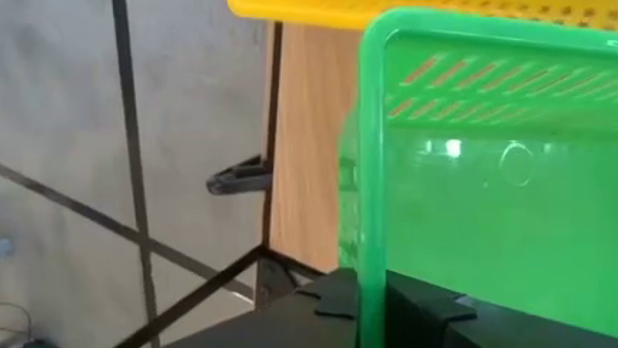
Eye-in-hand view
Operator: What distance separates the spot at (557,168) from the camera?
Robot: about 17.1 cm
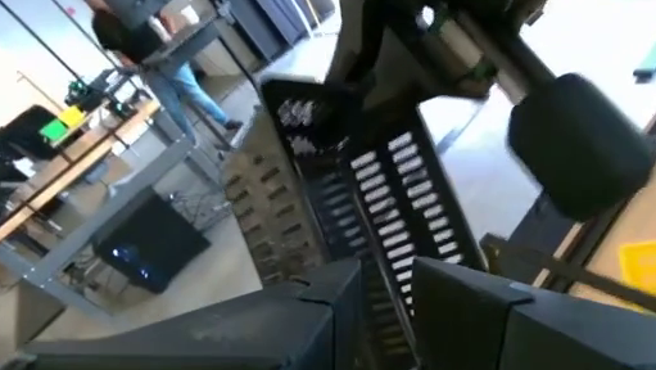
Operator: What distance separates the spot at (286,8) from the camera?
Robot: about 411.7 cm
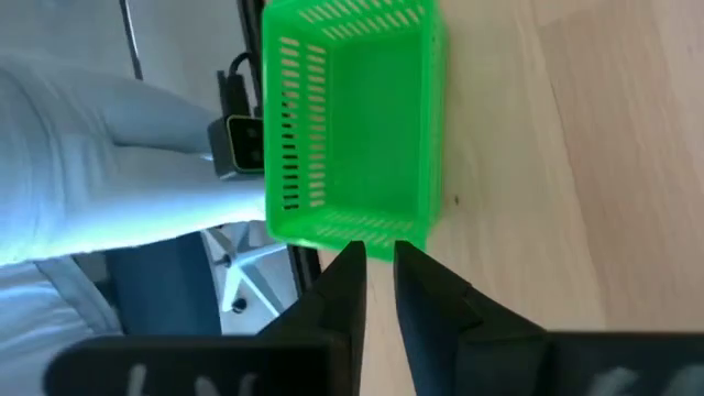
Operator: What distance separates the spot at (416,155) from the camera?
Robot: about 23.7 cm
